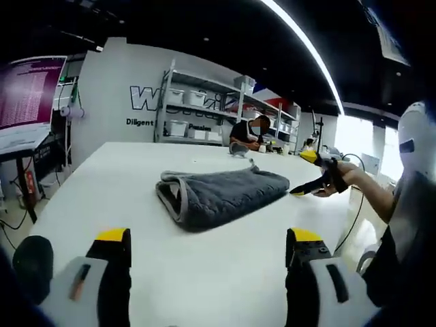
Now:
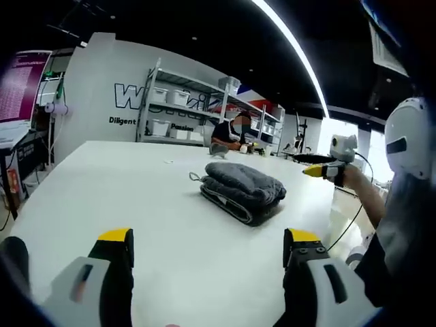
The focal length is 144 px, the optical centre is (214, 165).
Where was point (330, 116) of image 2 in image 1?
[345, 113]
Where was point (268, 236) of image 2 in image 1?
hidden
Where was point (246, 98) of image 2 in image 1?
[262, 97]
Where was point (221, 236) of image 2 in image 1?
[249, 230]
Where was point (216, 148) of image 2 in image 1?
[236, 147]
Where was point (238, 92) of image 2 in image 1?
[254, 92]
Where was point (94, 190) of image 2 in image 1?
[121, 189]
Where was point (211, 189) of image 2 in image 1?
moved
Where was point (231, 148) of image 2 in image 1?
[250, 148]
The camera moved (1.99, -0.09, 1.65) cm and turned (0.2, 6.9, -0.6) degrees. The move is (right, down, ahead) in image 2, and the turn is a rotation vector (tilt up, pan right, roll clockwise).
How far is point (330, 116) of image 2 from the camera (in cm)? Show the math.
Match in image 1: (345, 113)
Lens distortion: too large to triangulate
Depth ≈ 427.4 cm
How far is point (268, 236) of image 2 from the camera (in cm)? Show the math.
Match in image 1: hidden, so can't triangulate
Depth ≈ 21.8 cm
